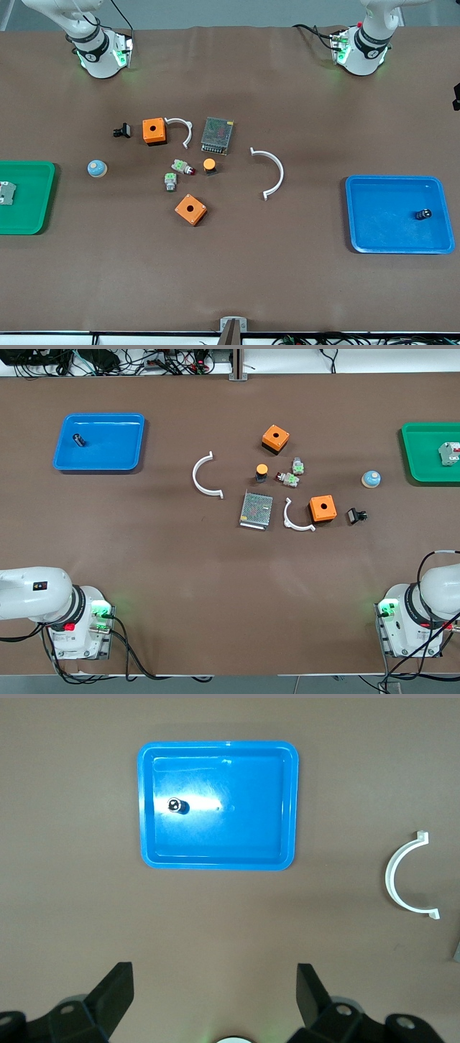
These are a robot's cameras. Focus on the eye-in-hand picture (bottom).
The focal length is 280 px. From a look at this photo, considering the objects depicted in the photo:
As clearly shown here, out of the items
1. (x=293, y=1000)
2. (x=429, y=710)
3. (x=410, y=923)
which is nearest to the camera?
(x=429, y=710)

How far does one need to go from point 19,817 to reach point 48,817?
0.072 meters

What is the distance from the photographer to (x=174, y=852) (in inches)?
25.01

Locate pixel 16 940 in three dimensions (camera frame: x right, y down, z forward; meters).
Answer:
(-0.541, 0.168, 0.694)

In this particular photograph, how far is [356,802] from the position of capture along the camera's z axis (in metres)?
0.598

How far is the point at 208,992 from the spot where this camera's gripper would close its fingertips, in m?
0.582

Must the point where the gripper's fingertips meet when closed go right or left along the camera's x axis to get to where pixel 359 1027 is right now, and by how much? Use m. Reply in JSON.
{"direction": "right", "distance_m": 0.055}

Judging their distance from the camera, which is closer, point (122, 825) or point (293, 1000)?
point (122, 825)

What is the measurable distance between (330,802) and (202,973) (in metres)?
0.497

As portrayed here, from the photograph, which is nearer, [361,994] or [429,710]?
[429,710]

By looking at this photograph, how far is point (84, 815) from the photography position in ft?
2.066

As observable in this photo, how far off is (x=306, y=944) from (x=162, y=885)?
1.207ft

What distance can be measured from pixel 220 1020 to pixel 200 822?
50.0 cm

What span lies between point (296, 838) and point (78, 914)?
0.551 meters

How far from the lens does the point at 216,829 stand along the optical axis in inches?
24.44

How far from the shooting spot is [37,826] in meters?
0.639

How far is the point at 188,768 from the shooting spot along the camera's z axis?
60.1 centimetres

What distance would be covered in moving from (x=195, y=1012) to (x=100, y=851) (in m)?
0.462

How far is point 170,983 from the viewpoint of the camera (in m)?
0.696

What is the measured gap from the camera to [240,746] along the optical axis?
22.16 inches

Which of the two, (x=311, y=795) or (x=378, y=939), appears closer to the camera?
(x=311, y=795)

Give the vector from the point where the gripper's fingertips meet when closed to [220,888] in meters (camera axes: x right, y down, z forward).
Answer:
(-0.016, -0.029, 0.481)

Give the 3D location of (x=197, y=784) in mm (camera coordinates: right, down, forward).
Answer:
(-76, -195, 606)

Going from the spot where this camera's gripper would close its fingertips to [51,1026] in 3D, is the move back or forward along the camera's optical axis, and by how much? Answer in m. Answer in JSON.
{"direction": "back", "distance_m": 0.069}

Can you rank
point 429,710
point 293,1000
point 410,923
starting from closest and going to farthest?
point 429,710
point 410,923
point 293,1000

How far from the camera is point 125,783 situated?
61.3 centimetres

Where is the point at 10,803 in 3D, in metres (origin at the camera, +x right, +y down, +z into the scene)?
(-0.506, -0.161, 0.633)
